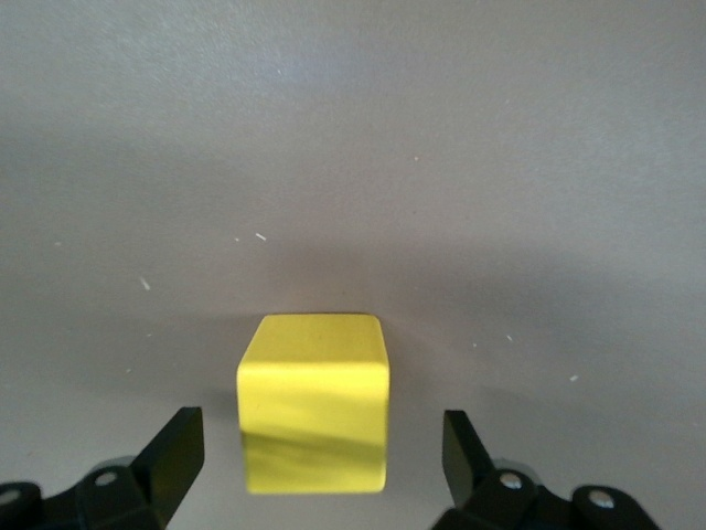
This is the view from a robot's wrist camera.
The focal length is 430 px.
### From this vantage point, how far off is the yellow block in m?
It's about 0.138 meters away.

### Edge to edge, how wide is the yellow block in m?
0.048 meters

